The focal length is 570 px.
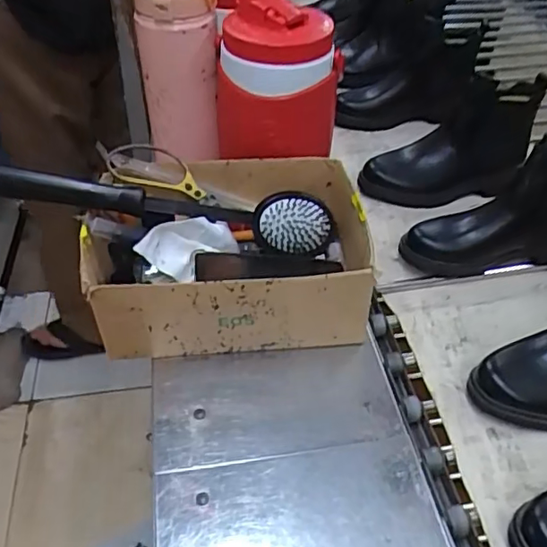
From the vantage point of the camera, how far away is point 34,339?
5.006 feet

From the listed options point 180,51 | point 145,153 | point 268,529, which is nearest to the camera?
point 268,529

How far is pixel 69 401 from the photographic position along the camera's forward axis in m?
1.38

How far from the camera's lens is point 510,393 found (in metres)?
0.55

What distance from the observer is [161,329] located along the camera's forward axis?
0.55m

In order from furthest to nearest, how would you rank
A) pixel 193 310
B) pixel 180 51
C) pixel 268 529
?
pixel 180 51, pixel 193 310, pixel 268 529

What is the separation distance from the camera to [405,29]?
3.440 feet

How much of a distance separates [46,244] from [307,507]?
1353 millimetres

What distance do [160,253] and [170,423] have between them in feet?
0.54

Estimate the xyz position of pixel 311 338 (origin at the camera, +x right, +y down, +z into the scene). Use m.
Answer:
(0.039, 0.067, 0.577)

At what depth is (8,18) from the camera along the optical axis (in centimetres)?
101.5

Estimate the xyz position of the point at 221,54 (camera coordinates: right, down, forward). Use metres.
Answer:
(-0.058, -0.246, 0.643)

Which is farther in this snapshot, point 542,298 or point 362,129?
point 362,129

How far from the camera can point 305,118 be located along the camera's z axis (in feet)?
2.18

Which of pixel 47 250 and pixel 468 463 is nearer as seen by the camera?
pixel 468 463

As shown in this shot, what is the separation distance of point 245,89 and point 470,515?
0.50 meters

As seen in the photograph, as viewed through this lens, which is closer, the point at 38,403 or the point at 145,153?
the point at 145,153

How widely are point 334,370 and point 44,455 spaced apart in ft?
3.27

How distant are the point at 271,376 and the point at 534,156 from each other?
1.311ft

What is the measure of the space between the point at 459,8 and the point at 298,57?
2.943ft

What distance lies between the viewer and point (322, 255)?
0.62m

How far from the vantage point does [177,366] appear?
0.58 metres

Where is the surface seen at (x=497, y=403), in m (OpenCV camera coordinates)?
(0.218, 0.126, 0.548)
